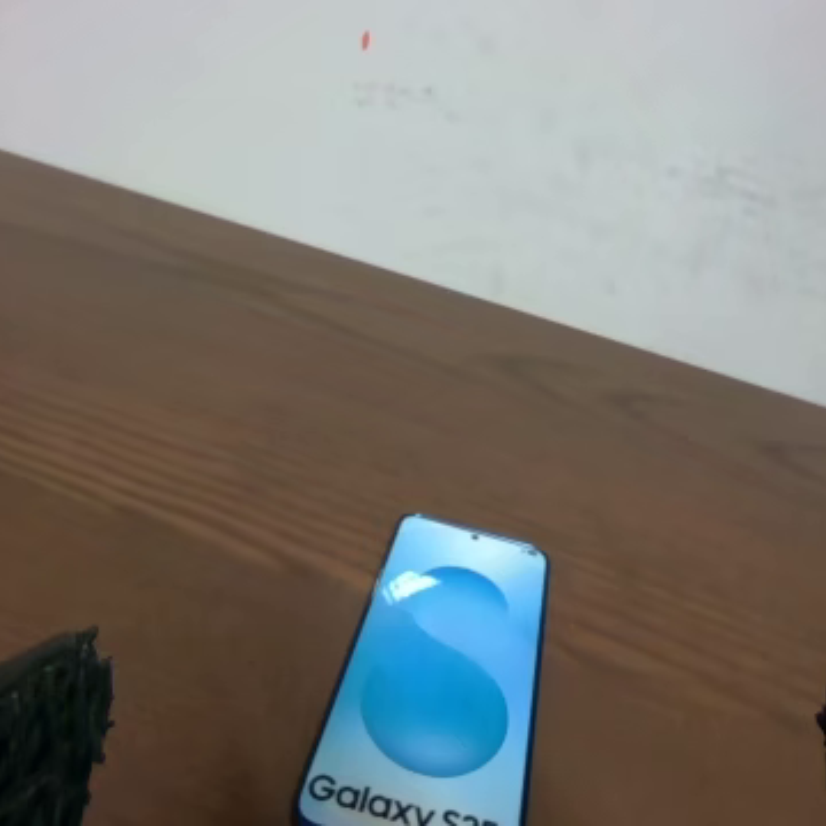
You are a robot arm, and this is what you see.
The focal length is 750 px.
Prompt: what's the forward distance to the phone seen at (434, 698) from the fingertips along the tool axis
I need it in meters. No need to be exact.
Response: 0.13 m

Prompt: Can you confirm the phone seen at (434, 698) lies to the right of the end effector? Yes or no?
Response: No

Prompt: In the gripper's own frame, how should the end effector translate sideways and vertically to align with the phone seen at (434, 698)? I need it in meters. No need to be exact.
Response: Left: 0.01 m, down: 0.15 m

